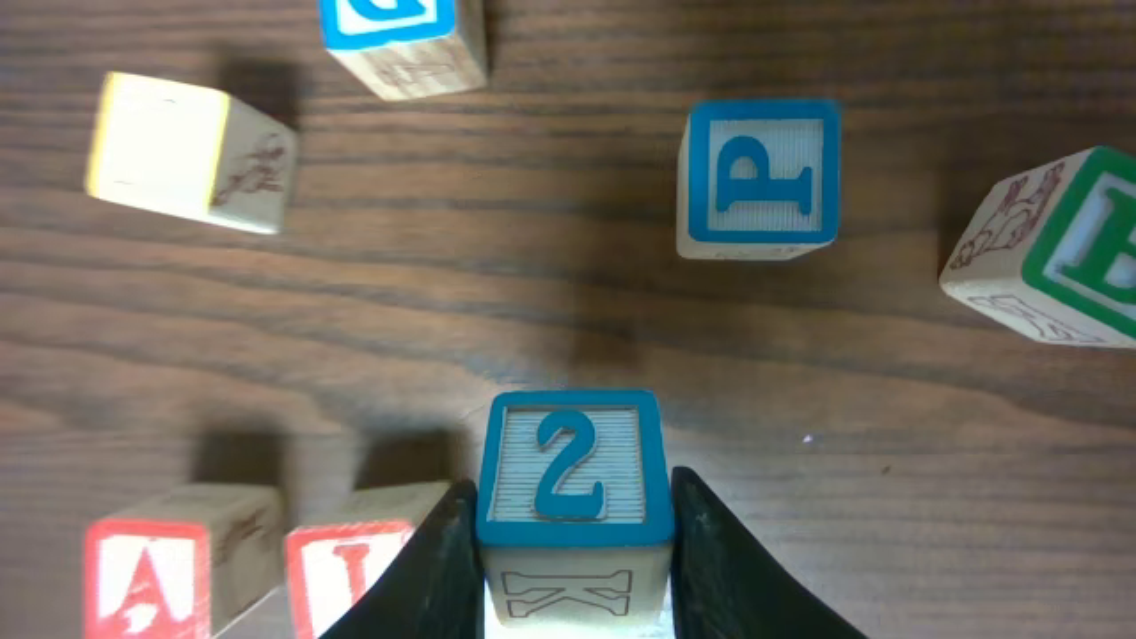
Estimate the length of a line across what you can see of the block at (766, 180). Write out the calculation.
Real span ≈ 3.1 cm
Opposite edges: (678, 180), (838, 180)
Span in pixels = 838 - 678 = 160 px
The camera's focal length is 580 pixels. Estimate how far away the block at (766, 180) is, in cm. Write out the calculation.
Distance from the camera = focal length * real span / span in pixels = 580 * 3.1 / 160 = 11.2 cm
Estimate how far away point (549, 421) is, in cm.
9.8
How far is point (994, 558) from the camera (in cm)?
13.8
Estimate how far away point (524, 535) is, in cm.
8.2
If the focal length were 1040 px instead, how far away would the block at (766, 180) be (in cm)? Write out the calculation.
Distance from the camera = focal length * real span / span in pixels = 1040 * 3.1 / 160 = 20.1 cm
